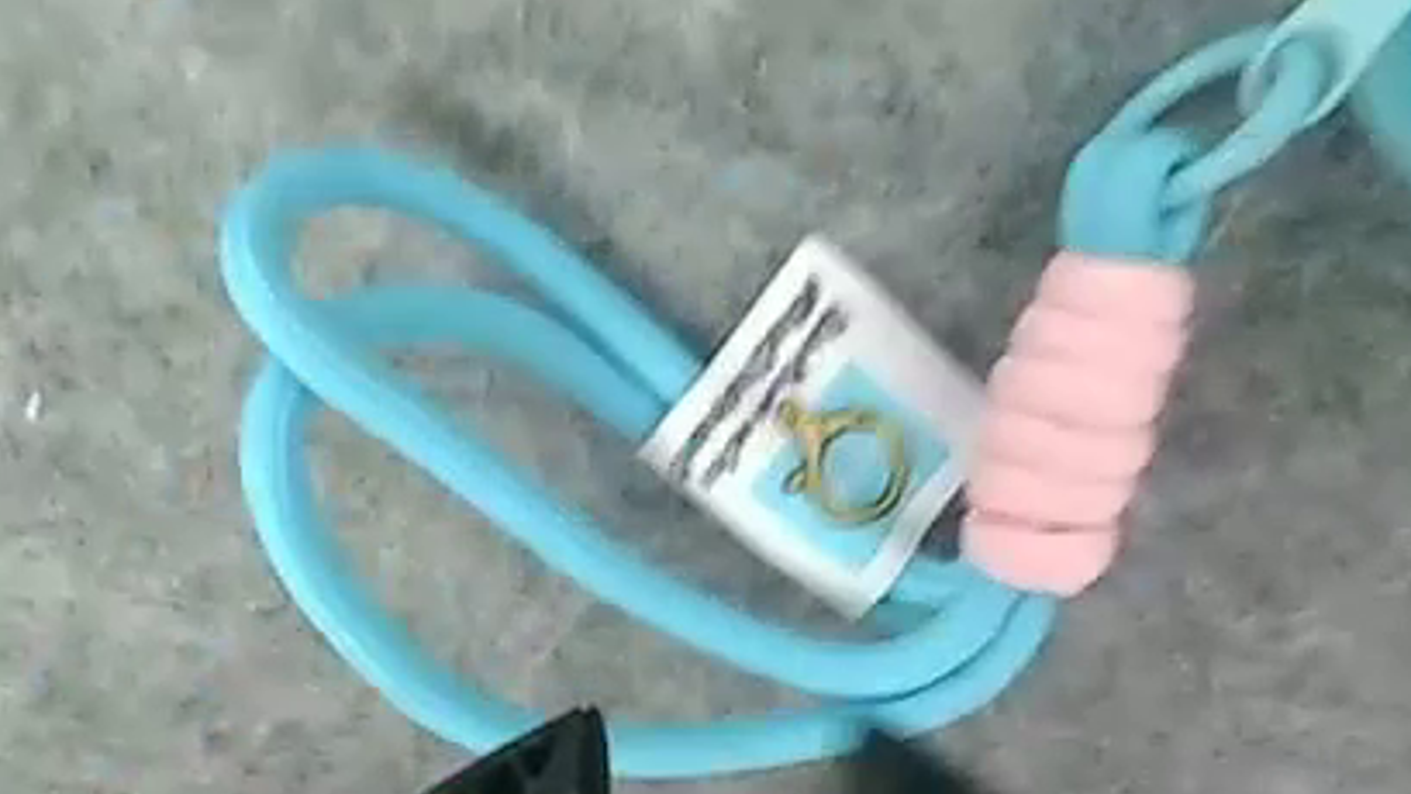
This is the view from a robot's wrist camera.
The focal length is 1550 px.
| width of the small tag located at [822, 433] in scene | 0.03m |
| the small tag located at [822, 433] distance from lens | 0.16m |
